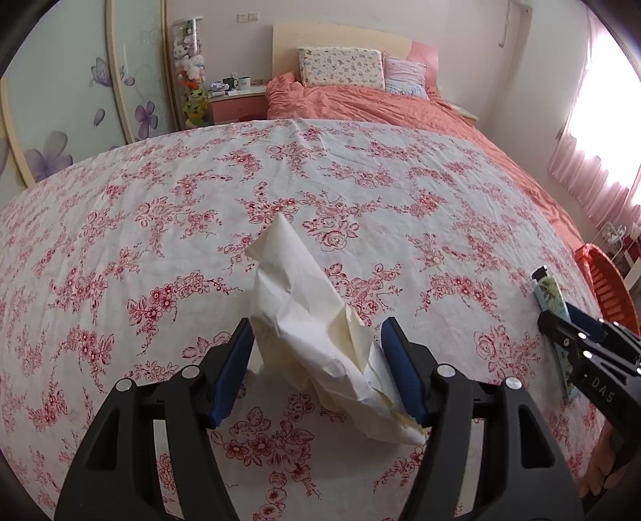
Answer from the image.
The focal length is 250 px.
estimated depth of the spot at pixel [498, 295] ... 149 millimeters
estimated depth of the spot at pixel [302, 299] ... 98 millimeters
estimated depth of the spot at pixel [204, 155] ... 242 millimeters
